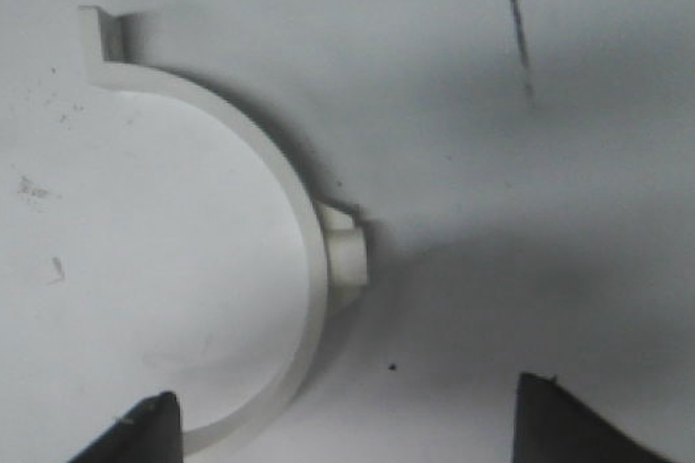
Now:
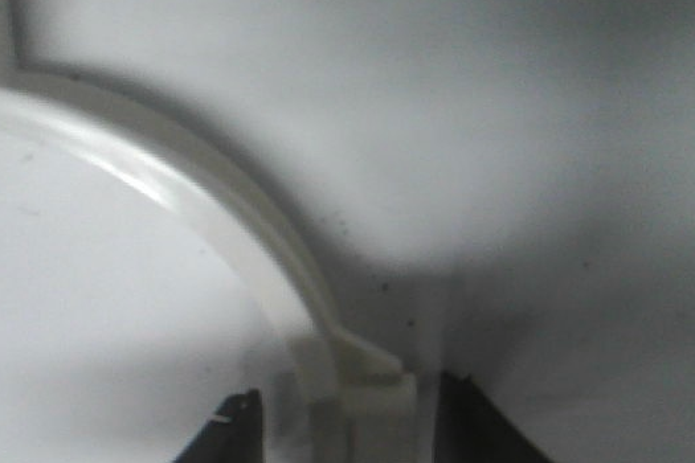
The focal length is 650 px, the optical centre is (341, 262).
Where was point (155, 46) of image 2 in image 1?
[202, 55]
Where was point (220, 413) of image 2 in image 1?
on the gripper
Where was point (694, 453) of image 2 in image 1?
[540, 274]
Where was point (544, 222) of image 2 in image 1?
[426, 136]
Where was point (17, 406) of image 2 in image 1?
[118, 287]
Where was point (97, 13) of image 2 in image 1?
[170, 40]
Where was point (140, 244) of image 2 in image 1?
[195, 171]
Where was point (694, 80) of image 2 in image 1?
[491, 49]
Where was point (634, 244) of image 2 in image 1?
[478, 144]
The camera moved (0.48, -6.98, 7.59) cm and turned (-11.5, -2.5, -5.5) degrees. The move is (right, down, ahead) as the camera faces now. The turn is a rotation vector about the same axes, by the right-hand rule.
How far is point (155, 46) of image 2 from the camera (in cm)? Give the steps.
Same point in image 1: (202, 55)
Lens distortion: small
Without the rotation = (202, 55) rotated by (11.5, 2.5, 5.5) degrees = (249, -111)
Shift in y = -111 - 46 = -157 px
Pixels from centre = -111 - 262 = -373 px
Depth = (focal length * move down - pixels from centre * move ahead) / shift = (650 * (-6.98) - (-373) * 7.59) / (-157) = (-4537 - (-2831.07)) / (-157) = -1705.93 / (-157) = 10.9 cm
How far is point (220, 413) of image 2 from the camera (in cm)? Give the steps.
Same point in image 1: it moves with the camera, so can't triangulate
Depth by eye: about 10.4 cm
